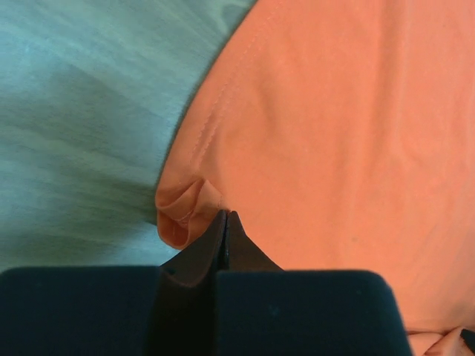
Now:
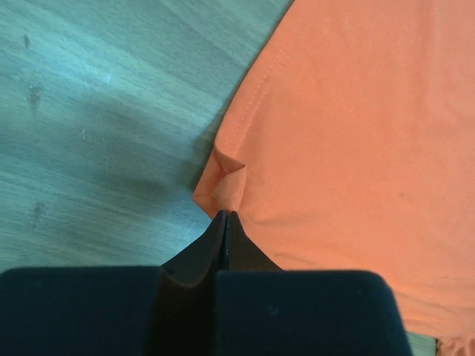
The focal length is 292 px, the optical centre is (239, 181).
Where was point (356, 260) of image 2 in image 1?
hidden
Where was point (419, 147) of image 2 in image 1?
[378, 186]
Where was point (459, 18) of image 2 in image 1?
[421, 52]
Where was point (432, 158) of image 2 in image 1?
[390, 196]
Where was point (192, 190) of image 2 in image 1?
hidden
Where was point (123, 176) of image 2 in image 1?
hidden
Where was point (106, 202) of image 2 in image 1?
hidden
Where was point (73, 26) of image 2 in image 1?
out of view
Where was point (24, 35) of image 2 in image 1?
out of view
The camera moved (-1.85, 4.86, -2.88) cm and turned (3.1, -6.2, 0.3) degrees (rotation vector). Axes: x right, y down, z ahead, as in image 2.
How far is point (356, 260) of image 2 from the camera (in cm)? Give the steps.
Same point in image 1: hidden, so can't triangulate
Depth by eye: about 26.0 cm
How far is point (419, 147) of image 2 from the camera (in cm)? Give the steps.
Same point in image 1: (378, 186)
Lens distortion: small
With the camera's turn undone = (378, 186) rotated by (-3.1, 6.2, -0.3) degrees = (420, 202)
Parallax in y = 202 - 147 = 55 px
Pixels from centre = 202 - 181 = 21 px
Depth = (focal length * move down - pixels from centre * move ahead) / parallax = (292 * 4.86 - 21 * (-2.88)) / 55 = (1419.12 - (-60.48)) / 55 = 1479.6 / 55 = 26.9 cm
